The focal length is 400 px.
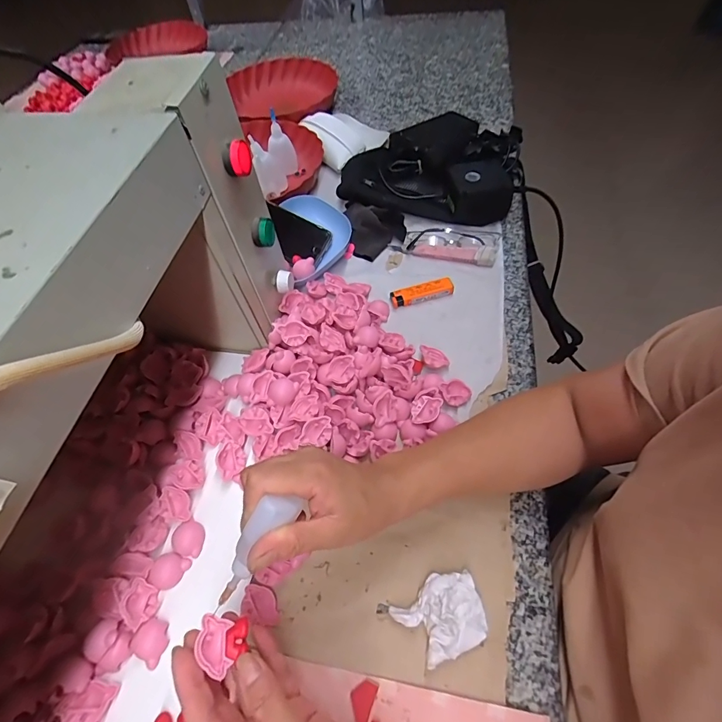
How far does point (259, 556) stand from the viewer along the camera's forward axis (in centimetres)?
23.5

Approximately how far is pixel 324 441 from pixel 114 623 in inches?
8.81

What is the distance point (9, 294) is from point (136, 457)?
0.252 m

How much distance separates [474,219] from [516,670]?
53.3 centimetres

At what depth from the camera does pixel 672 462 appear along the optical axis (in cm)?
24.2

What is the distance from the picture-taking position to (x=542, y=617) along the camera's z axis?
33.0 centimetres

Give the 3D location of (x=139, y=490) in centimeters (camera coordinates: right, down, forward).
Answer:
(-21.3, 12.5, 38.5)

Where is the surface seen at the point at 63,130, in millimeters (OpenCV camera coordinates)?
(-200, -155, 268)

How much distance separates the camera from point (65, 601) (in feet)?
1.091

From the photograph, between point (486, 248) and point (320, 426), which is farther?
point (486, 248)

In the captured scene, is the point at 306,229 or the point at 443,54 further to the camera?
the point at 443,54

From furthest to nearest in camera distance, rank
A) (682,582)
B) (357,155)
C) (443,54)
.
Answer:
(443,54) → (357,155) → (682,582)

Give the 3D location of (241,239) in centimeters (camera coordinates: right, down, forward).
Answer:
(-11.3, -11.5, 37.8)

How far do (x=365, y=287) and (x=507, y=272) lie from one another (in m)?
0.193

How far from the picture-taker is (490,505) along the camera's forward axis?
1.247ft

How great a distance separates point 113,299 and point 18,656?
1.011 ft

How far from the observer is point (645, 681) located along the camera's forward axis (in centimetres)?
23.5

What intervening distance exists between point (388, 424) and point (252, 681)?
0.233 meters

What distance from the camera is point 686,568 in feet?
0.749

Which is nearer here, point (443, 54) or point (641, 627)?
point (641, 627)

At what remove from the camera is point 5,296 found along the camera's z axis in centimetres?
18.6

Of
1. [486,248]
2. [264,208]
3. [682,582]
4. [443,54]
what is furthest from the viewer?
[443,54]

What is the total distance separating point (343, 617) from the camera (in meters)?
0.343
